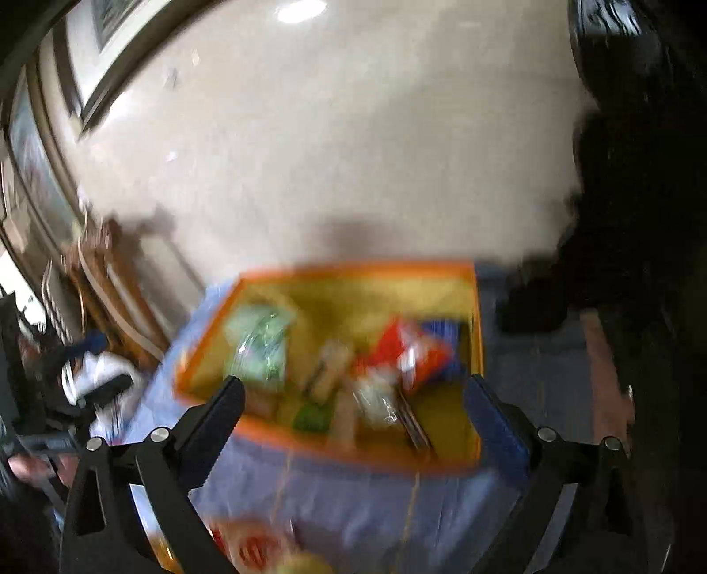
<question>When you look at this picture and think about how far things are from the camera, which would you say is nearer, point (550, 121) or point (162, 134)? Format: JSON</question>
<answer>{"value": "point (550, 121)"}</answer>
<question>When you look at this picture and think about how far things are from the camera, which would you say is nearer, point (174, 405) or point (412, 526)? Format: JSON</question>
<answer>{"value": "point (412, 526)"}</answer>
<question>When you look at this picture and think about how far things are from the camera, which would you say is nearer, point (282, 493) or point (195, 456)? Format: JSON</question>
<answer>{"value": "point (195, 456)"}</answer>
